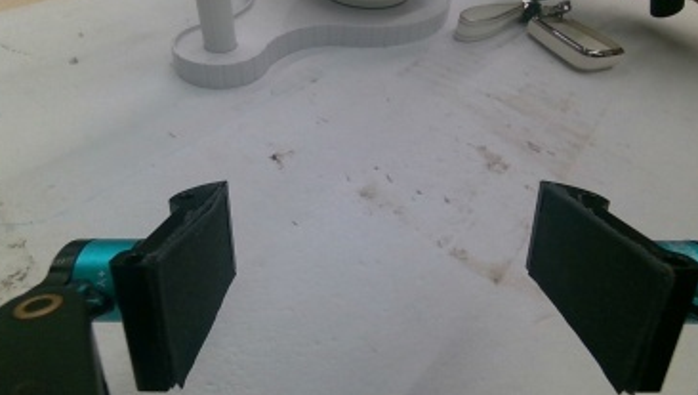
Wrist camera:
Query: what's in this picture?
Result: a robot gripper's two dark jaws are open over a smudged white surface, with a white wavy-edged base and what looks like a key fob on a strap at the far side.
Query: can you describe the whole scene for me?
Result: two black gripper pads with teal parts behind them stick in from the left and right, with nothing held between them. below is a white surface covered in brownish smudges and dark specks. at the back there's a white curvy base with a post, and to the right of it a silver and cream fob-like item with a pale strap.
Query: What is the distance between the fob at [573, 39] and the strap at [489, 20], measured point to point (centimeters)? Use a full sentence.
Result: The fob at [573, 39] and the strap at [489, 20] sit about 6.2 centimeters from each other.
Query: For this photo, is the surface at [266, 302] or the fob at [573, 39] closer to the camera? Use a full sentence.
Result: Weighing the surface at [266, 302] against the fob at [573, 39] for camera distance, the nearer is the surface at [266, 302].
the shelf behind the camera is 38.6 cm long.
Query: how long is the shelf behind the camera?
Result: the shelf is 38.6 cm long.
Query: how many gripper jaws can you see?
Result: two jaws
